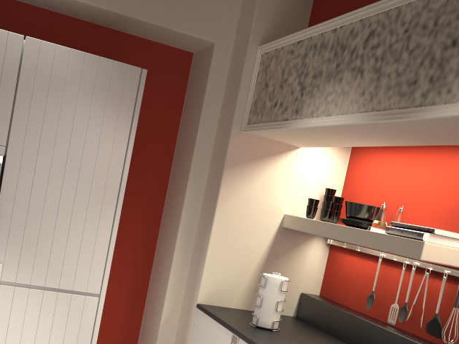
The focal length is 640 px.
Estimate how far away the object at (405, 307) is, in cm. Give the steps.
Endpoints: (417, 263), (400, 322)
Physical span ≈ 32.1 cm
Span in pixels = √((417 - 400)² + (322 - 263)²) = 61 px
Depth = focal length × physical span / span in pixels = 640 × 32.1 / 61 = 336.8 cm
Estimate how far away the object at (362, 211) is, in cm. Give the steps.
Endpoints: (346, 210), (384, 213)
Physical span ≈ 21.5 cm
Span in pixels = √((384 - 346)² + (213 - 210)²) = 38 px
Depth = focal length × physical span / span in pixels = 640 × 21.5 / 38 = 362.1 cm
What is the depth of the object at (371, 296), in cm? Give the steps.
Endpoints: (406, 261), (390, 324)
Physical span ≈ 35.6 cm
Span in pixels = √((406 - 390)² + (324 - 261)²) = 65 px
Depth = focal length × physical span / span in pixels = 640 × 35.6 / 65 = 350.5 cm
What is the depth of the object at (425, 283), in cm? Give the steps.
Endpoints: (427, 268), (409, 318)
Physical span ≈ 26.9 cm
Span in pixels = √((427 - 409)² + (318 - 268)²) = 53 px
Depth = focal length × physical span / span in pixels = 640 × 26.9 / 53 = 324.8 cm
